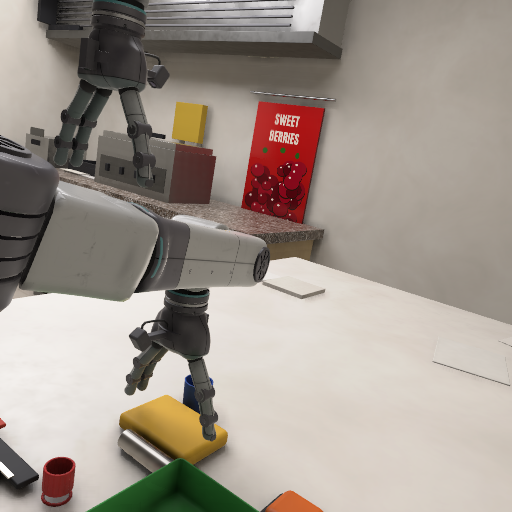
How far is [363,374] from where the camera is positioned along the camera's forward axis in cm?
106.4

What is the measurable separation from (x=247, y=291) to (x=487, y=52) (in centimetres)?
184.8

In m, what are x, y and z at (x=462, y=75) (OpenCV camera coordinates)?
(1.063, -0.929, 2.464)

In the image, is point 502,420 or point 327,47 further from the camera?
point 327,47

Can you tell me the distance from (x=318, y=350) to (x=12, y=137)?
373.5cm

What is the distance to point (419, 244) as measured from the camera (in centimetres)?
265.9

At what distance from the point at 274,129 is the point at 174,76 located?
106.3 cm

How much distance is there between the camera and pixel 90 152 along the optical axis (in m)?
4.33

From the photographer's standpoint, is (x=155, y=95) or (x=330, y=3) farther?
(x=155, y=95)

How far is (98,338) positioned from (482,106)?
7.361 feet

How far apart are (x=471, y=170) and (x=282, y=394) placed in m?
2.02

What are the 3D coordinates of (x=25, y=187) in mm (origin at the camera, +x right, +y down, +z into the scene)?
(-122, -36, 252)

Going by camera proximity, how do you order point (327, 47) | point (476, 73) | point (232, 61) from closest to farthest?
point (476, 73) < point (327, 47) < point (232, 61)

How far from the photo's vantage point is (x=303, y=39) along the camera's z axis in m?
2.56

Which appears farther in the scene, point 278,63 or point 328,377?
point 278,63

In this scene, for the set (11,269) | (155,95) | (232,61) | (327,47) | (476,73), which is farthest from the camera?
(155,95)

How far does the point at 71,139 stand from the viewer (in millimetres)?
603

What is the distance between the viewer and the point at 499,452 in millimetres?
844

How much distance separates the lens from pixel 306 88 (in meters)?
3.00

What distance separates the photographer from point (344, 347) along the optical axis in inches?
47.32

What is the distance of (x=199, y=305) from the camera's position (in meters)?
0.63

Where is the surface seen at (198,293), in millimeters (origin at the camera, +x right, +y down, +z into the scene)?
(-75, 49, 628)

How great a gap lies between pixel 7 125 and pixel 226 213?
7.294 ft
